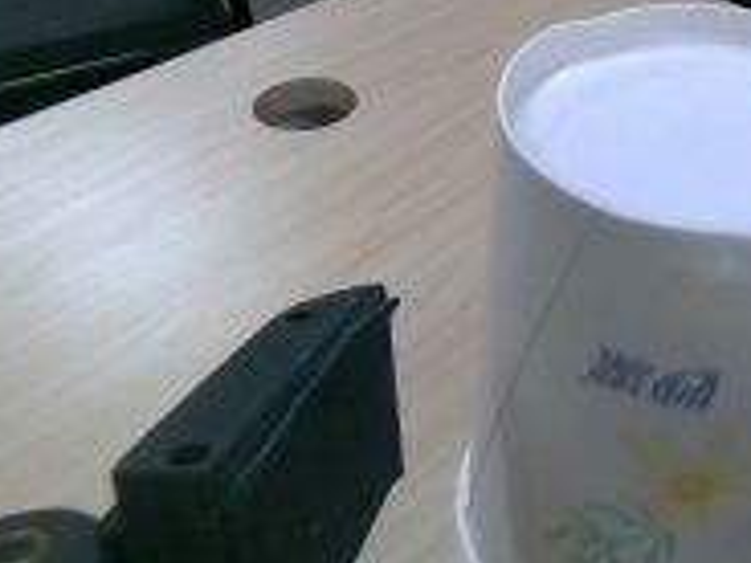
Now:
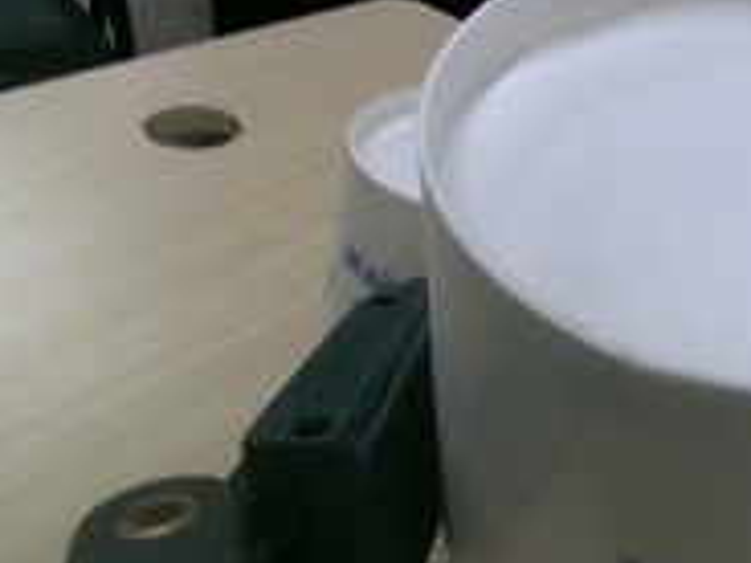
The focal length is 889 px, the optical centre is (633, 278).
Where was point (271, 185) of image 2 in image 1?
[398, 161]
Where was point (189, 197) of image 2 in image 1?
[313, 183]
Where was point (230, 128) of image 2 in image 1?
[346, 100]
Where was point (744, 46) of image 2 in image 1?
moved
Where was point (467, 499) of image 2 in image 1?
on the gripper
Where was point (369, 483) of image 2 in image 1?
on the gripper
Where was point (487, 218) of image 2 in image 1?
moved
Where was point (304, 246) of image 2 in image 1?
[440, 230]
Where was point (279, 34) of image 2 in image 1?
out of view
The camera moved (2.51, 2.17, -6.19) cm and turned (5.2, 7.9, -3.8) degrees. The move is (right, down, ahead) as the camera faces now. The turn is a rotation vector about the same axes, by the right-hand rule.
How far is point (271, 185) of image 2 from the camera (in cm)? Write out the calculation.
In image 1: (398, 161)
Lens distortion: small
Without the rotation = (398, 161) rotated by (-5.2, -7.9, 3.8) degrees = (270, 219)
Parallax in y = 219 - 185 = 34 px
Pixels from centre = 219 - 278 = -59 px
Depth = (focal length × move down - pixels from centre × move ahead) / parallax = (889 × 2.17 - (-59) × (-6.19)) / 34 = (1929.13 - 365.21) / 34 = 1563.92 / 34 = 46.0 cm
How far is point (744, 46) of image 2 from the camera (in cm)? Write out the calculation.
In image 1: it moved, so can't triangulate
Depth ≈ 8.1 cm
